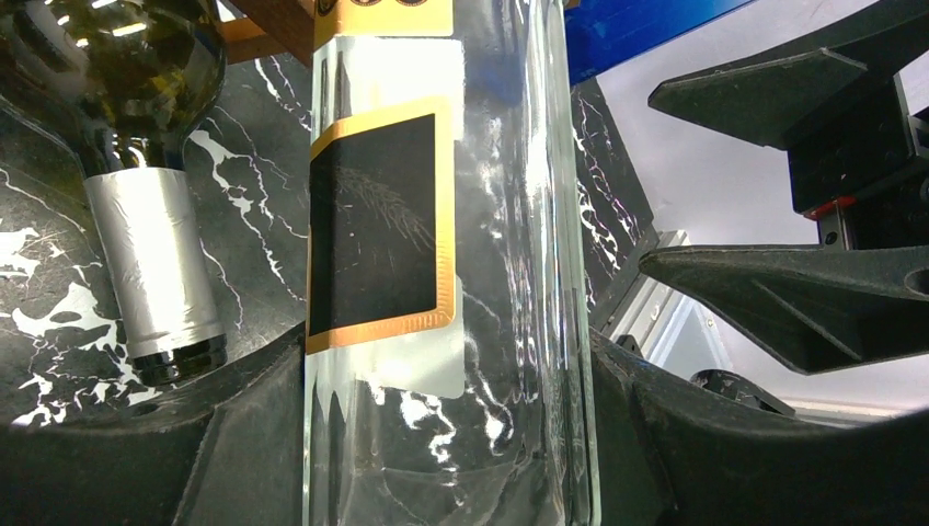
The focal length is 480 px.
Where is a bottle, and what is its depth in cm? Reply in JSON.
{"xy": [449, 427], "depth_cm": 9.5}
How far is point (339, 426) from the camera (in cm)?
9.6
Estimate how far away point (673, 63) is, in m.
0.483
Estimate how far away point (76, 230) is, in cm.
20.8
